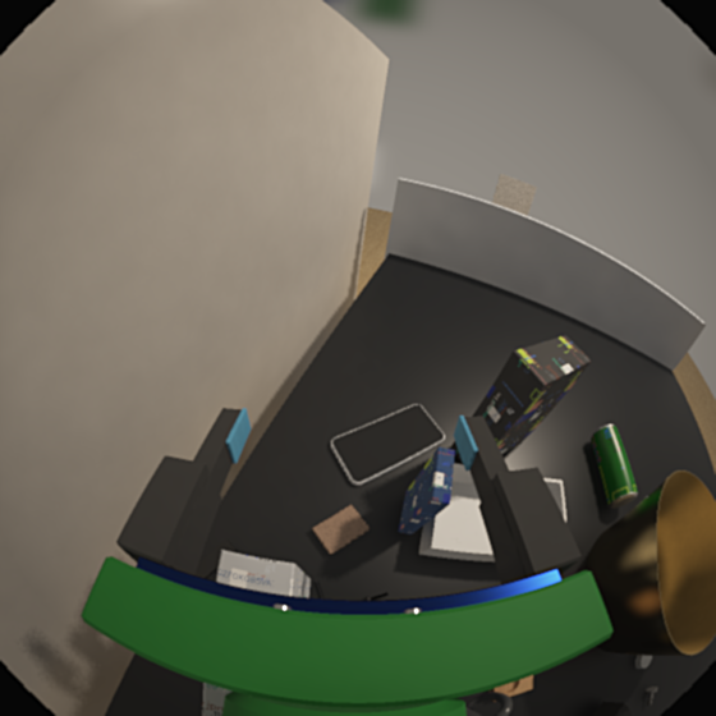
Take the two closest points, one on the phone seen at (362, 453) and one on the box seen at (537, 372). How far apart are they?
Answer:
approx. 1.3 centimeters
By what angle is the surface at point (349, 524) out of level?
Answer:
approx. 0 deg
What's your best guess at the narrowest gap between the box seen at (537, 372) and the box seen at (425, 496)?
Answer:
approx. 7.6 centimeters
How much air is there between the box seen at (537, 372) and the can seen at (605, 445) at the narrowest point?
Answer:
approx. 15.1 centimeters
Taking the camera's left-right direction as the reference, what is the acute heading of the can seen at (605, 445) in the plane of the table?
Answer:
approx. 81 deg
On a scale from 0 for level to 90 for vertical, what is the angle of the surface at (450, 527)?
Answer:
approx. 0 deg
